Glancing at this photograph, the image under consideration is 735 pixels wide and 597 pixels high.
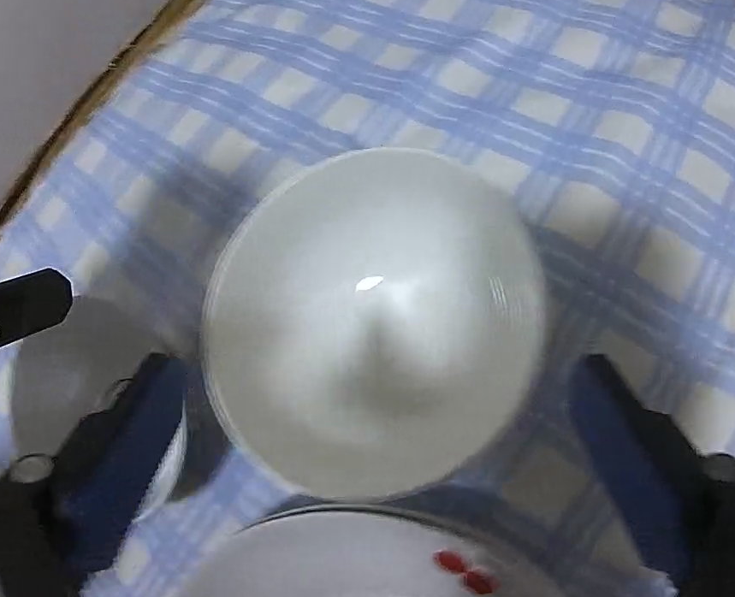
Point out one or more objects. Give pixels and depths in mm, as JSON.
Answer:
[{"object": "large white bowl", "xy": [379, 322], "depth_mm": 241}]

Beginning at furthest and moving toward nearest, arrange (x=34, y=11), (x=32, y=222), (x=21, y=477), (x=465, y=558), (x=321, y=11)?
(x=34, y=11)
(x=32, y=222)
(x=321, y=11)
(x=465, y=558)
(x=21, y=477)

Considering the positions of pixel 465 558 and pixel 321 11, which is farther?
pixel 321 11

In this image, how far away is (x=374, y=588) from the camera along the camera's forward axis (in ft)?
0.695

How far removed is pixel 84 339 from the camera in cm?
25.0

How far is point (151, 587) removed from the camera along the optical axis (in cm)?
24.3

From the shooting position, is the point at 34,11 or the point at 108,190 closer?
the point at 108,190

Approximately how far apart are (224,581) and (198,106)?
0.299 meters

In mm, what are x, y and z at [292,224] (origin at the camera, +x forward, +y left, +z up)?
(229, 33, 32)

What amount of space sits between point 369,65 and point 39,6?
978 mm

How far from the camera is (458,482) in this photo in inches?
8.68

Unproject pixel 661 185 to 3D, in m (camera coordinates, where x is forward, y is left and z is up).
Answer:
(0.229, -0.146, 0.052)

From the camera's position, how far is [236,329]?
22.1cm

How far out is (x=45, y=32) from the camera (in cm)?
87.5

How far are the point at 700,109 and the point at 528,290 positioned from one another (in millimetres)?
172

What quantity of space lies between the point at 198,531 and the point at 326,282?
148 millimetres

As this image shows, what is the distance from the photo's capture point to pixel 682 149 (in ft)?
0.757

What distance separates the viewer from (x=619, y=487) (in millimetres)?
86
